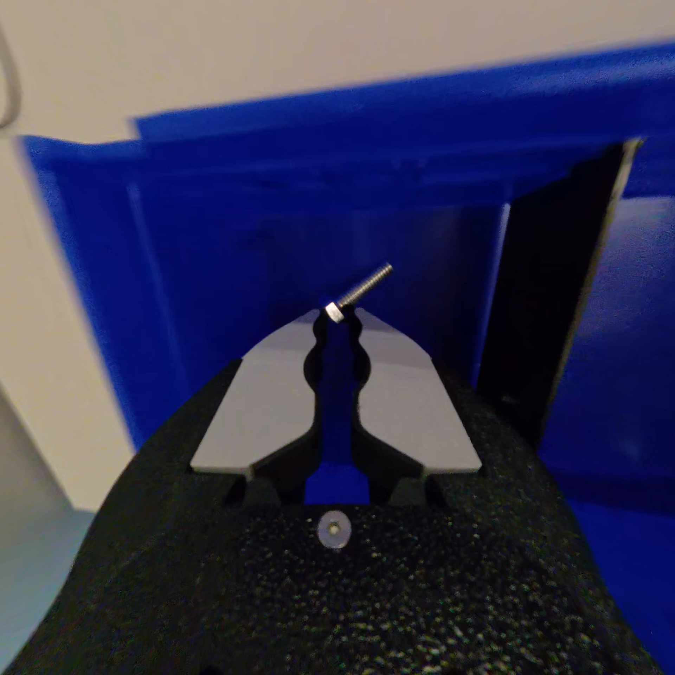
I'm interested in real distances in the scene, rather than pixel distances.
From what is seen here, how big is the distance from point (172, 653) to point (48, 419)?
1.208 feet

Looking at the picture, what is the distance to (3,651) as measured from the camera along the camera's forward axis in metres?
0.291

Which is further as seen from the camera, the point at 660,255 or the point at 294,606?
the point at 660,255

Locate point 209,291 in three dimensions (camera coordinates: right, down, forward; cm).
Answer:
(-6.0, -2.1, 13.2)

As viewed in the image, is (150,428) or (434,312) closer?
(150,428)

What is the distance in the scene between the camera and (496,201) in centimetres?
13.1

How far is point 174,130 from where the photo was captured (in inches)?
2.43

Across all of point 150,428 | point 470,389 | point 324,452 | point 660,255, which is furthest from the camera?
point 324,452

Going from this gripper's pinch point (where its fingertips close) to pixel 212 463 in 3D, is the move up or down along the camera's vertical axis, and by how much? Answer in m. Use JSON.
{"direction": "down", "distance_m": 0.038}

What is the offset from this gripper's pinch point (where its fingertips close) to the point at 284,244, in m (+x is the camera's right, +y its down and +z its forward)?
(-0.031, -0.045, 0.022)

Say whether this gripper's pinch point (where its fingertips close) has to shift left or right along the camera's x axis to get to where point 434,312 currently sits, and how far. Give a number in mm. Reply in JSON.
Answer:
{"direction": "right", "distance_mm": 56}

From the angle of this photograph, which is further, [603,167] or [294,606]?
[603,167]

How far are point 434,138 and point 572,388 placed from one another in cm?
16.4

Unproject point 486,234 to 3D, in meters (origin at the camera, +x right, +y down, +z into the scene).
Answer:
(0.074, -0.052, 0.142)

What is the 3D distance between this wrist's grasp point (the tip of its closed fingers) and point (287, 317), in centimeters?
5.1

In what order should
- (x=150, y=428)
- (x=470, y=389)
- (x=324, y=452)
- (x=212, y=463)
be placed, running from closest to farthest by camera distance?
1. (x=212, y=463)
2. (x=470, y=389)
3. (x=150, y=428)
4. (x=324, y=452)

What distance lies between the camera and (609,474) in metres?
0.173

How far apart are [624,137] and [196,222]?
13.6 cm

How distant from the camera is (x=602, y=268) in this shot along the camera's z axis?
13.6 centimetres

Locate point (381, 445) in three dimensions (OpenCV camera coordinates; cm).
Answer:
(1.1, 2.6, 6.9)

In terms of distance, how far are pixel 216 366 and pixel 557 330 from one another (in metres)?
0.139

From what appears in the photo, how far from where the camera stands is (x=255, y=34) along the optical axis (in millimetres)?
134

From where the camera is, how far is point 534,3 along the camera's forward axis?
11.1 cm

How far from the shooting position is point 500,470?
0.211 ft

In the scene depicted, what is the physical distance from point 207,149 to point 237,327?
0.097 m

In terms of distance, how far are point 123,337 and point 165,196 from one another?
2.10 inches

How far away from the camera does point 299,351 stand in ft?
0.327
